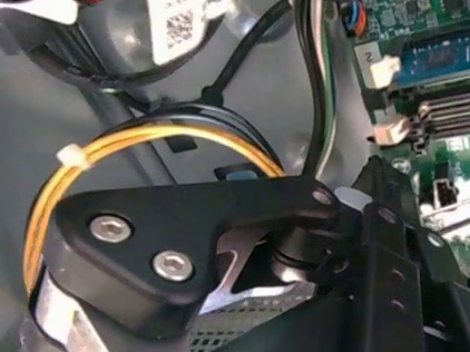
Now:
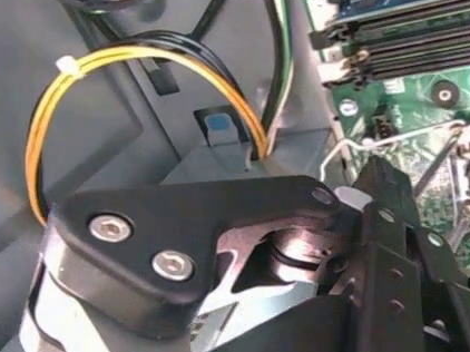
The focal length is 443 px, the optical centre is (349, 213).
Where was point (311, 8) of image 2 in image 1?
[359, 57]
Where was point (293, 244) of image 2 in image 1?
moved
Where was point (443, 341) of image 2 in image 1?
on the gripper
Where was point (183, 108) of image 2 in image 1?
[202, 165]
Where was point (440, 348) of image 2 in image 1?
on the gripper
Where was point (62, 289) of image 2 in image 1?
on the gripper
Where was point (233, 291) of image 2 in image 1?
on the gripper
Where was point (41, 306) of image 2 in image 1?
on the gripper
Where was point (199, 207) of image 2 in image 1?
on the gripper
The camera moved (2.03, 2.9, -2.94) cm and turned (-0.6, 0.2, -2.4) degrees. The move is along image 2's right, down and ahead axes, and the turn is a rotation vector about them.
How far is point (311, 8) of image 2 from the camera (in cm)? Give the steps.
Same point in image 1: (359, 57)
Lens distortion: small
With the camera's turn undone = (359, 57) rotated by (0.6, -0.2, 2.4) degrees = (364, 52)
Parallax in x = 364 − 311 = 53 px
Pixels from centre = 364 − 349 = 15 px
Depth = (focal length × move right − pixels from centre × move ahead) / parallax = (443 × 2.03 − 15 × (-2.94)) / 53 = (899.29 − (-44.1)) / 53 = 943.39 / 53 = 17.8 cm
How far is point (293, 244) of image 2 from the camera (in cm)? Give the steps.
Same point in image 1: it moved, so can't triangulate
Depth by eye ≈ 11.3 cm
